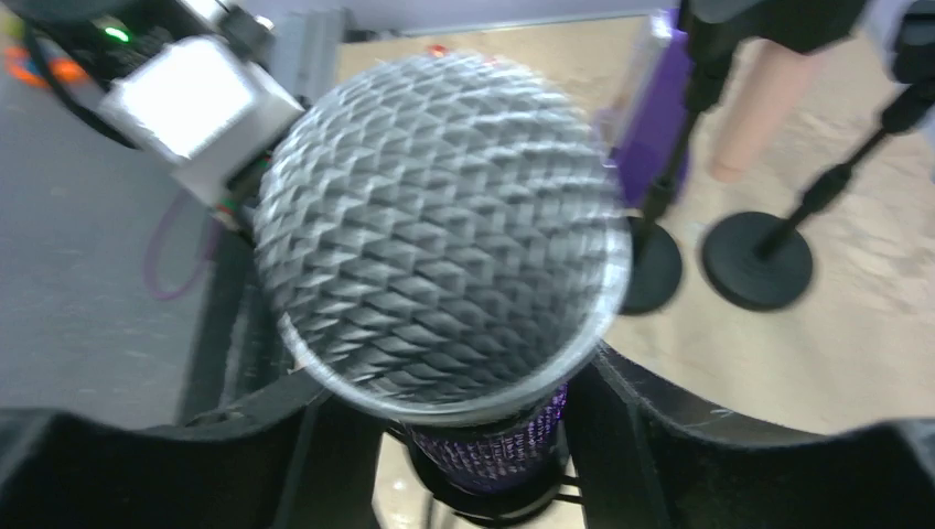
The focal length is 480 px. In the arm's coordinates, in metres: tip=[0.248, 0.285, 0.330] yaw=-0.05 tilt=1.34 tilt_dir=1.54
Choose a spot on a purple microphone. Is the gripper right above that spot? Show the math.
Purple microphone: pixel (442, 236)
Where the gripper would land: (470, 355)
Offset right in the picture ≈ 0.004 m
Offset up in the picture ≈ -0.019 m (measured parallel to the ground, though from here the point appears above the landing spot)
Picture right, in the arm's axes = (cos(yaw), sin(yaw)) = (cos(-0.05), sin(-0.05)) = (0.999, -0.050)
Picture up, in the arm's axes = (-sin(yaw), cos(yaw)) = (0.050, 0.999)
Move = offset right · picture right + offset up · picture up = 0.004 · (0.999, -0.050) + (-0.019) · (0.050, 0.999) = (0.003, -0.019) m
Goal = tip + move = (0.248, 0.285) + (0.003, -0.019) = (0.251, 0.266) m
Distance to move = √(0.003² + (-0.019)²) = 0.019 m
Lined up (within 0.02 m)? 0.019 < 0.02, so yes
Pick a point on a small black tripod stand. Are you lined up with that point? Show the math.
Small black tripod stand: pixel (758, 261)
Where the gripper would land: (470, 355)
Offset right in the picture ≈ 0.262 m
Offset up in the picture ≈ 0.192 m
Picture right, in the arm's axes = (cos(yaw), sin(yaw)) = (cos(-0.05), sin(-0.05)) = (0.999, -0.050)
Picture up, in the arm's axes = (-sin(yaw), cos(yaw)) = (0.050, 0.999)
Move = offset right · picture right + offset up · picture up = 0.262 · (0.999, -0.050) + 0.192 · (0.050, 0.999) = (0.271, 0.179) m
Goal = tip + move = (0.248, 0.285) + (0.271, 0.179) = (0.519, 0.464) m
Distance to move = √(0.271² + 0.179²) = 0.325 m
Lined up (within 0.02 m)? 0.325 ≥ 0.02, so no
